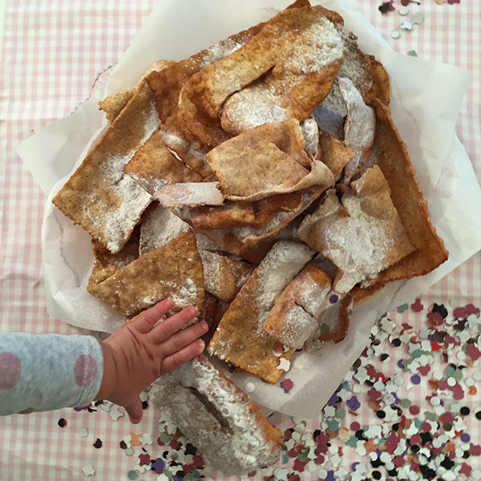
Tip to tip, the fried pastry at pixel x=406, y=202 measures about 15.0 centimeters.
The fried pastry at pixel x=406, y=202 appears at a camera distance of 66.3 centimeters.
